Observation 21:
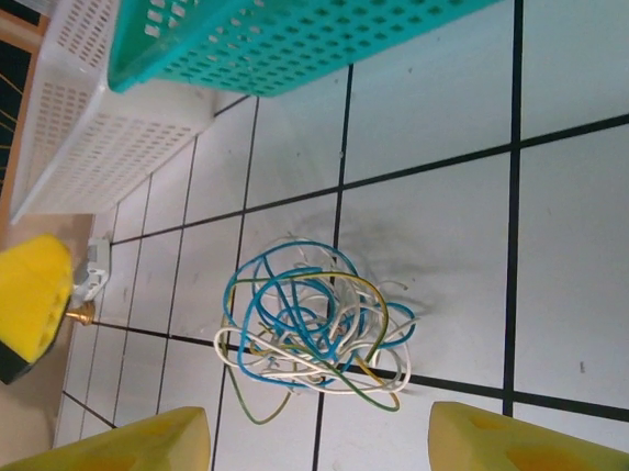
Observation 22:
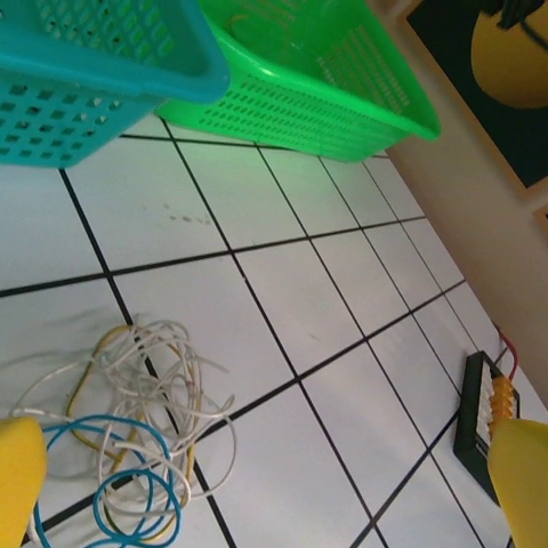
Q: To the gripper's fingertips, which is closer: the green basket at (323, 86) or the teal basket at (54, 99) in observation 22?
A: The teal basket
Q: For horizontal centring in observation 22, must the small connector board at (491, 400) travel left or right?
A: Left
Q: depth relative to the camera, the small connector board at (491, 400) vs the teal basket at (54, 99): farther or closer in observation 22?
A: Farther
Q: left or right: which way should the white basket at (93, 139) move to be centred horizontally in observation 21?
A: Right
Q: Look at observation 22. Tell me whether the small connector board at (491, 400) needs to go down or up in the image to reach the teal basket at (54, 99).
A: Up
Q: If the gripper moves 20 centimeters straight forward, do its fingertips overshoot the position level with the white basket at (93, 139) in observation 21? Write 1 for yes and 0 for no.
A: 0
